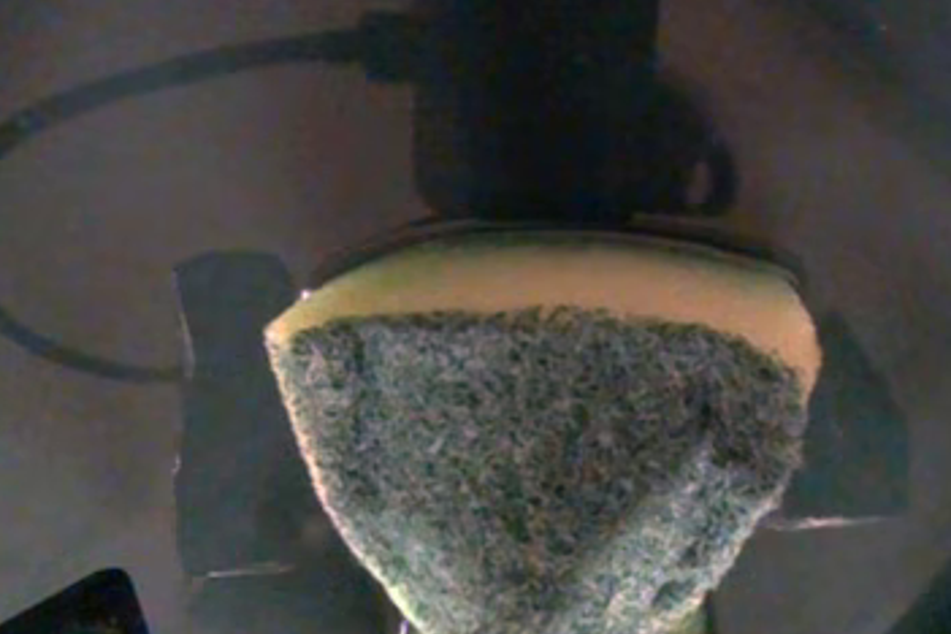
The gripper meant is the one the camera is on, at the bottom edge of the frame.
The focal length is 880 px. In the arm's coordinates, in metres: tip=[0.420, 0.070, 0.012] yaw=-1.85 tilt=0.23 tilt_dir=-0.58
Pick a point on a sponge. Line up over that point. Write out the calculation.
Sponge: at (540, 489)
Spot straight below the gripper: (577, 614)
Offset right in the picture ≈ -0.004 m
Offset up in the picture ≈ 0.020 m
Picture right, in the arm's axes = (cos(yaw), sin(yaw)) = (cos(-1.85), sin(-1.85)) = (-0.276, -0.961)
Picture up, in the arm's axes = (-sin(yaw), cos(yaw)) = (0.961, -0.276)
Move = offset right · picture right + offset up · picture up = -0.004 · (-0.276, -0.961) + 0.020 · (0.961, -0.276) = (0.020, -0.002) m
New position = tip + move = (0.420, 0.070) + (0.020, -0.002) = (0.440, 0.068) m
Length of the move = √(0.020² + (-0.002)²) = 0.02010 m
Lined up to begin with (within 0.02 m)? 0.02010 ≥ 0.02, so no
